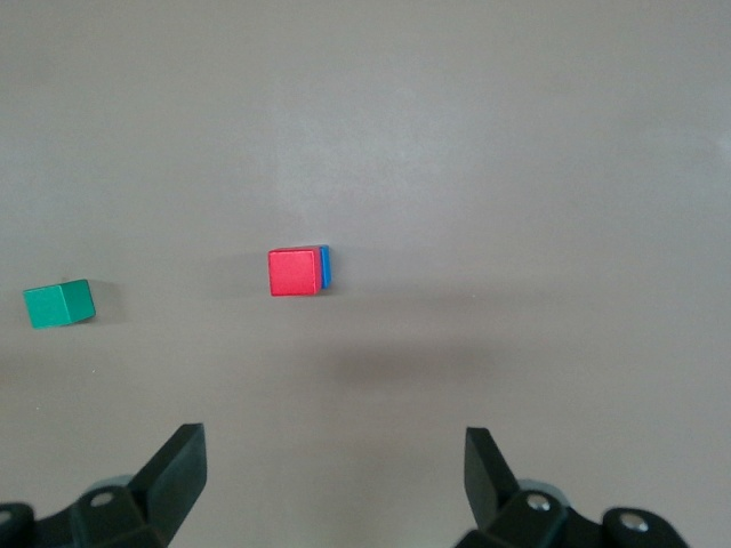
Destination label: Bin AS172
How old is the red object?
The photo can't show its age.

how far in front of the tool tip is the point at pixel (324, 266), along the approach
368 mm

alignment move for the point at pixel (324, 266)?
37 mm left, 28 mm up

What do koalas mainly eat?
Eucalyptus leaves

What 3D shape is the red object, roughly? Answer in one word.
Cube

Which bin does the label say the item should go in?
Bin AS172

Say whether the red block at pixel (295, 272) is left of the gripper. Reply YES or NO.
YES

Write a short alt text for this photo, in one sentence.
A black gripper faces a green block and a red block with a blue edge on a plain grey surface.

